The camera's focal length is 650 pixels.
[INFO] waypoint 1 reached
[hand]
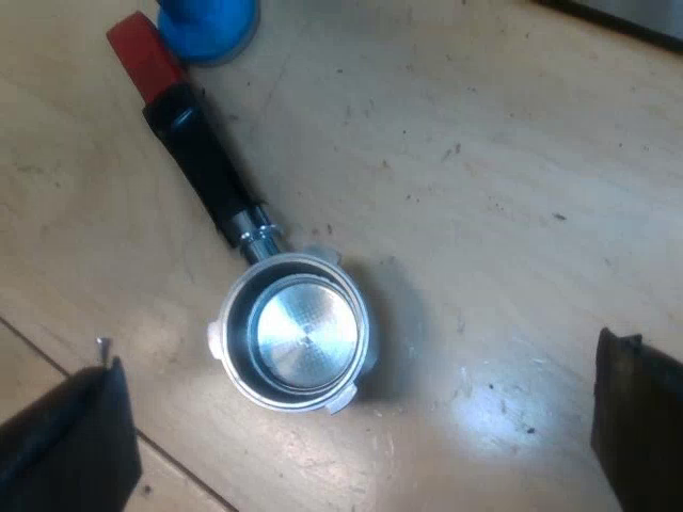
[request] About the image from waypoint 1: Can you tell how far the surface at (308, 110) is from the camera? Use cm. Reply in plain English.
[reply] By my estimate, the surface at (308, 110) is 30.3 cm from the camera.
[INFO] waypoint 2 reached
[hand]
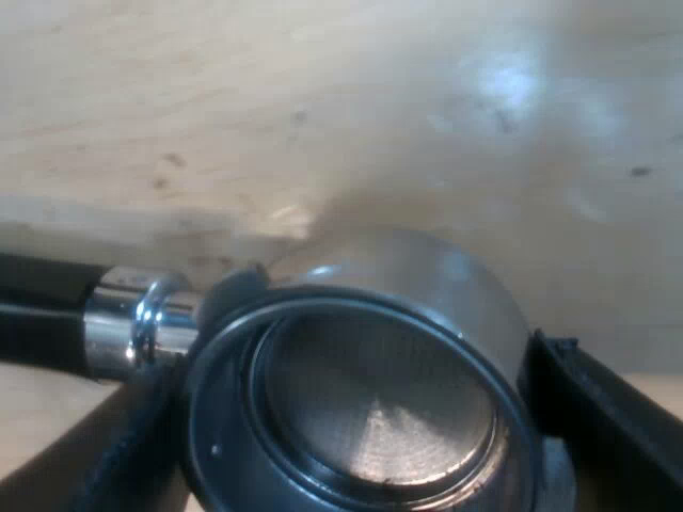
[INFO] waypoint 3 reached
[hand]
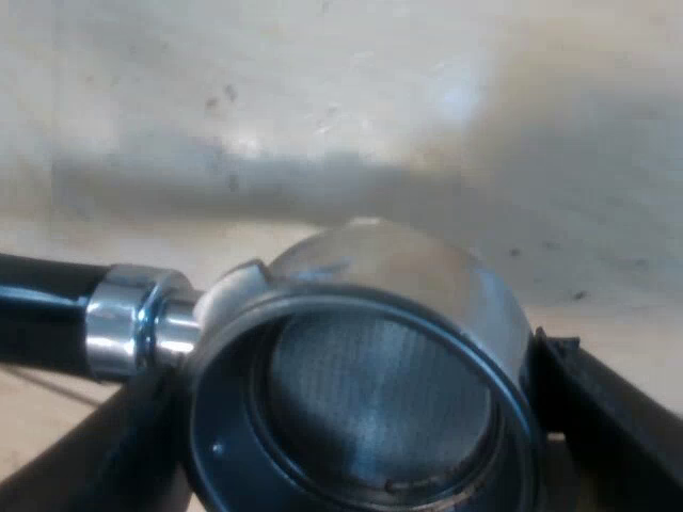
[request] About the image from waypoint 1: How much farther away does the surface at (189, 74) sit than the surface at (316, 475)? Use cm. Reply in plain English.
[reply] The front-to-back separation from the surface at (316, 475) back to the surface at (189, 74) is 5.8 cm.
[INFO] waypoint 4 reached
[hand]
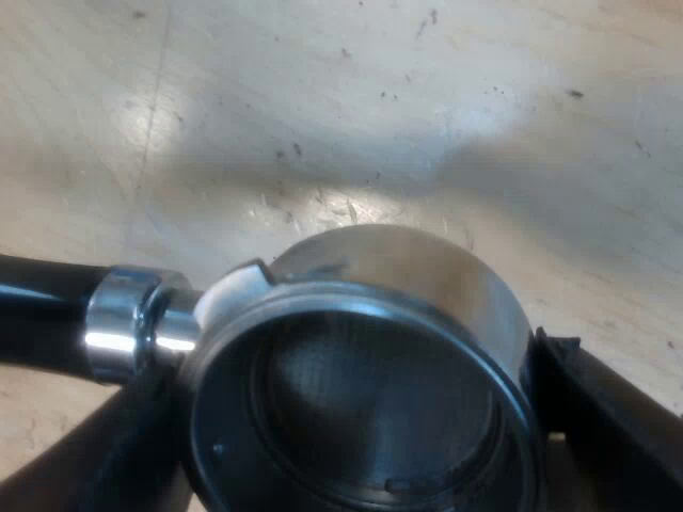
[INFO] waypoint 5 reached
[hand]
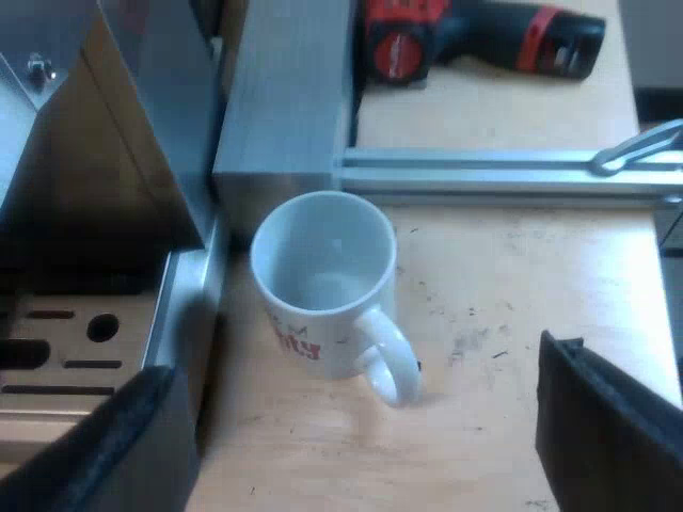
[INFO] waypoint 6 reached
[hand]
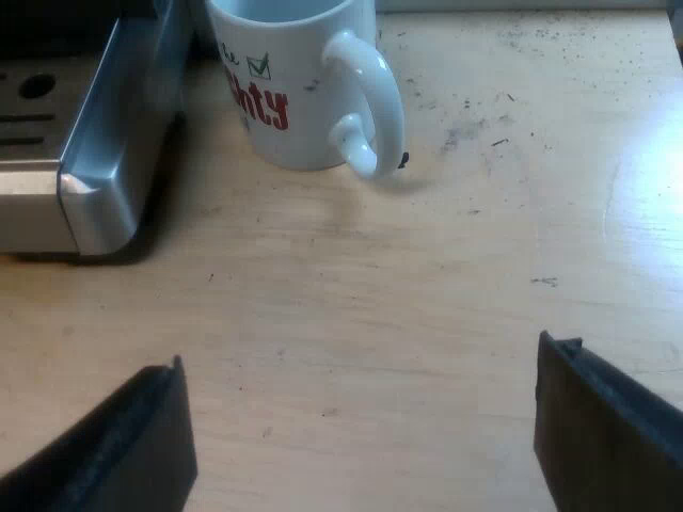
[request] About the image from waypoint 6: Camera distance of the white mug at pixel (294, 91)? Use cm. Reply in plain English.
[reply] Relative to the camera, the white mug at pixel (294, 91) sits at a depth of 31.2 cm.
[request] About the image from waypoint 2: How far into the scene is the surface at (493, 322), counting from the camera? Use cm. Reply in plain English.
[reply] The surface at (493, 322) sits 10.8 cm from the camera.
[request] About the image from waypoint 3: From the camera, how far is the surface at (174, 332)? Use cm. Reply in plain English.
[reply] The z-distance from the camera to the surface at (174, 332) is 13.0 cm.
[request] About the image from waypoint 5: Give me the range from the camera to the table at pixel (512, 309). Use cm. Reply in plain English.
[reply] The depth of the table at pixel (512, 309) is 43.3 cm.
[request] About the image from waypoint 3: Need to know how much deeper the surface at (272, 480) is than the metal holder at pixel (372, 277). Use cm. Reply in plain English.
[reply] The difference in camera distance, the surface at (272, 480) minus the metal holder at pixel (372, 277), is 2.3 cm.
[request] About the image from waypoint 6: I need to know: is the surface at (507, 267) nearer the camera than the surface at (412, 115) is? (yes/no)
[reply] Yes
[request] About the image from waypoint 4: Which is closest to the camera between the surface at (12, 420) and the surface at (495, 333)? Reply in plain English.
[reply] Between the surface at (12, 420) and the surface at (495, 333), the lens is nearest to the surface at (495, 333).
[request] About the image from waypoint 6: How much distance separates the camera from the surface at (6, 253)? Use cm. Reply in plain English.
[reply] Seen from the camera, the surface at (6, 253) lies at a depth of 33.3 cm.
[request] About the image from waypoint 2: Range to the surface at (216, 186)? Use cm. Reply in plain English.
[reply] Along the camera's viewing axis, the surface at (216, 186) is 14.4 cm out.
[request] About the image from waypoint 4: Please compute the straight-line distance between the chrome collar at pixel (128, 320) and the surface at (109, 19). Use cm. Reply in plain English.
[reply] As the crow flies, the chrome collar at pixel (128, 320) to the surface at (109, 19) is 16.4 cm.
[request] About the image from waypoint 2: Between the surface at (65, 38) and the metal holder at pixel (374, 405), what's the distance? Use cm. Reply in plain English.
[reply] The distance separating the surface at (65, 38) and the metal holder at pixel (374, 405) is roughly 10.3 cm.
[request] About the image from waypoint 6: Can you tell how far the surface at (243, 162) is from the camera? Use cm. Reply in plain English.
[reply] The depth of the surface at (243, 162) is 37.0 cm.
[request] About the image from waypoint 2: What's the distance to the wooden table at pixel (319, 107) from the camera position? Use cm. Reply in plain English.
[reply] Relative to the camera, the wooden table at pixel (319, 107) sits at a depth of 13.1 cm.
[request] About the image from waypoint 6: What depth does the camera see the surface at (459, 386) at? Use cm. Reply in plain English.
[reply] The depth of the surface at (459, 386) is 28.4 cm.
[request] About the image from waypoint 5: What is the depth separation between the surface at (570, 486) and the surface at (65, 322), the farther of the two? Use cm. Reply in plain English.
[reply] The front-to-back separation from the surface at (570, 486) back to the surface at (65, 322) is 28.4 cm.
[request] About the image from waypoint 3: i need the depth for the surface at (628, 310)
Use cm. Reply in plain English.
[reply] The camera is separated from the surface at (628, 310) by 18.0 cm.
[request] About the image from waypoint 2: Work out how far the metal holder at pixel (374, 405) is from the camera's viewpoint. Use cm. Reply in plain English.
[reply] The distance from the camera to the metal holder at pixel (374, 405) is 12.8 cm.
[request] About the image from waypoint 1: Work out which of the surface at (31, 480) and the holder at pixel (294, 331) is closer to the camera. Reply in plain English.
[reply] Out of the surface at (31, 480) and the holder at pixel (294, 331), closest to the camera is the surface at (31, 480).
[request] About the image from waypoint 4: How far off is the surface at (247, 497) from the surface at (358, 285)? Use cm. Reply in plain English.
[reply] Measured in 3D, the distance from the surface at (358, 285) to the surface at (247, 497) is 4.8 cm.
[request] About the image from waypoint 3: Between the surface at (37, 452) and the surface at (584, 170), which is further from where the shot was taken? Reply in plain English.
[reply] In terms of distance to the camera, between the surface at (584, 170) and the surface at (37, 452) the larger belongs to the surface at (37, 452).
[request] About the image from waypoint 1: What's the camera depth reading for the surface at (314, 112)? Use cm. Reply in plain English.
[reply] Measured from the camera, the surface at (314, 112) is 30.2 cm away.
